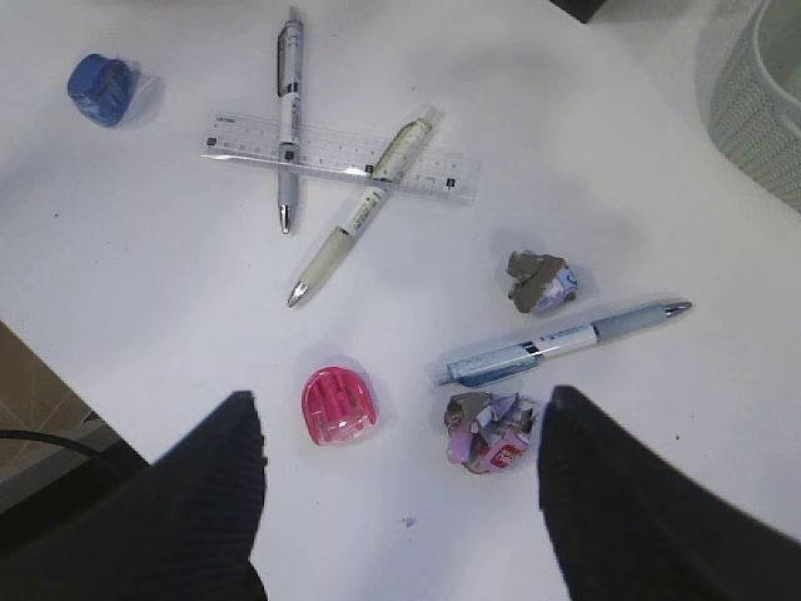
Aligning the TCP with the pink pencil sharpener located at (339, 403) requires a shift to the left.
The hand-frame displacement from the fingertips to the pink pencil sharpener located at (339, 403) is 0.03 m left, 0.13 m down and 0.18 m forward.
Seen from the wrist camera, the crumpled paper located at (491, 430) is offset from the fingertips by 0.05 m right.
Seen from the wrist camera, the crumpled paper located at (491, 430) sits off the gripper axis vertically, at 0.13 m down.
